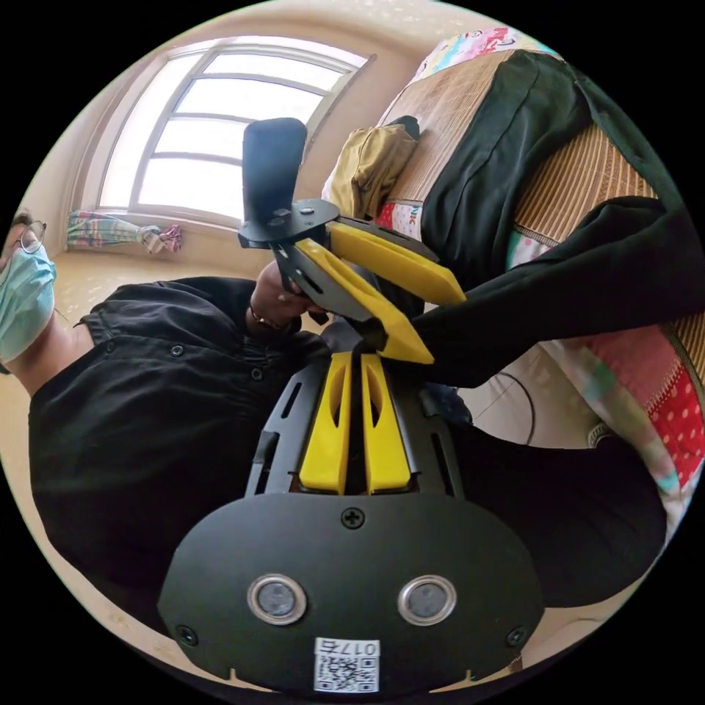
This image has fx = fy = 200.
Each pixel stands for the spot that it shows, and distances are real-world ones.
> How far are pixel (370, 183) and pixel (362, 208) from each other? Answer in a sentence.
The 3D distance between pixel (370, 183) and pixel (362, 208) comes to 8.1 centimeters.
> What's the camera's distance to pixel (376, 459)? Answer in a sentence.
Looking through the camera, pixel (376, 459) is about 6.5 centimeters away.
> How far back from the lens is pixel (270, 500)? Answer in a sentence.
The range from the camera to pixel (270, 500) is 4.7 centimeters.
